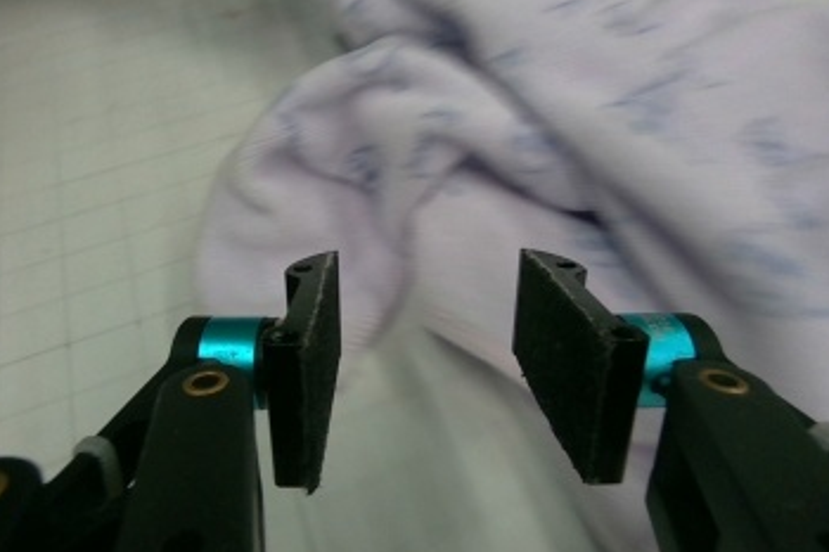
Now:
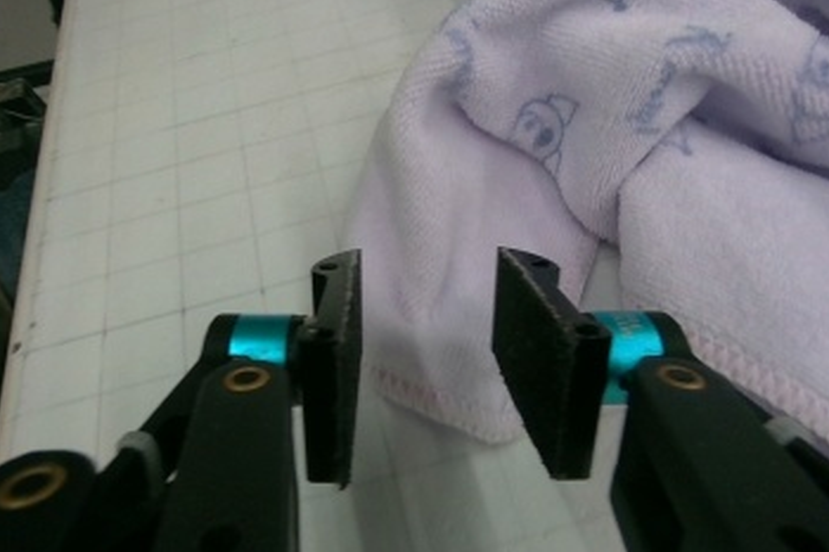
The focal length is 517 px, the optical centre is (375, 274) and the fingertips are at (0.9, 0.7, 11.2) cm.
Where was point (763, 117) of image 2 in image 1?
[501, 169]
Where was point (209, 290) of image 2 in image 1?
[92, 325]
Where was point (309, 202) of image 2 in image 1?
[181, 244]
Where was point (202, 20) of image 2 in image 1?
[82, 86]
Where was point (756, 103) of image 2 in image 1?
[493, 158]
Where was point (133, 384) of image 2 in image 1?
[24, 412]
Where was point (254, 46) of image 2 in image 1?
[131, 110]
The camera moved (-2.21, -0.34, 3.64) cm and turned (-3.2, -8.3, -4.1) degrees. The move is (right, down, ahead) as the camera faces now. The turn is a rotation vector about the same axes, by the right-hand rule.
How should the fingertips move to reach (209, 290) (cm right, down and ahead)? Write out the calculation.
Match in image 1: (92, 325)
Lens distortion: small, but the shift is too small to rely on once the turn is undone
Depth ≈ 14.9 cm
Right of the camera = (x − centre x) × depth / focal length = (209 − 375) × 14.9 / 517 = -4.8 cm
Down from the camera = (y − centre y) × depth / focal length = (290 − 274) × 14.9 / 517 = 0.5 cm
From the fingertips = (right, down, depth) − fingertips = (-4.8, 0.5, 14.9) − (0.9, 0.7, 11.2) = (-5.7, -0.2, 3.7) cm
Between the fingers? no
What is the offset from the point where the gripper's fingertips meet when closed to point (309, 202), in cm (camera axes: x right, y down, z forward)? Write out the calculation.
Match in image 1: (181, 244)
Lens distortion: small
Corrected for the turn = (181, 244) rotated by (3.2, 8.3, 4.1) degrees = (265, 206)
Disparity in x = 265 − 309 = -44 px
Pixels from centre = 265 − 375 = -110 px
Depth = (focal length × move right − pixels from centre × move ahead) / disparity = (517 × (-2.21) − (-110) × 3.64) / (-44) = (-1142.57 − (-400.4)) / (-44) = -742.17 / (-44) = 16.9 cm
Right of the camera = (x − centre x) × depth / focal length = (309 − 375) × 16.9 / 517 = -2.2 cm
Down from the camera = (y − centre y) × depth / focal length = (202 − 274) × 16.9 / 517 = -2.4 cm
From the fingertips = (right, down, depth) − fingertips = (-2.2, -2.4, 16.9) − (0.9, 0.7, 11.2) = (-3.1, -3.1, 5.7) cm
Between the fingers? no
